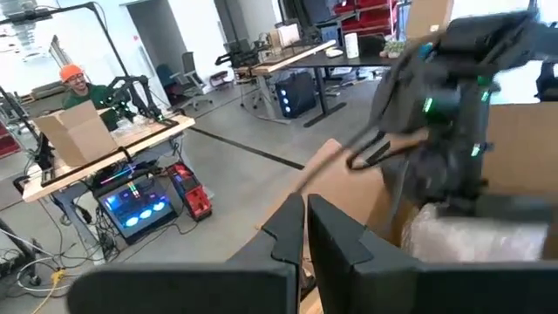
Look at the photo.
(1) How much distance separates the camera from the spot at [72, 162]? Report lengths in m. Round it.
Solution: About 1.8 m
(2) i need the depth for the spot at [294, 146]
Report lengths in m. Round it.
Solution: About 2.9 m
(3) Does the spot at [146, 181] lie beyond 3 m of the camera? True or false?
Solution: False
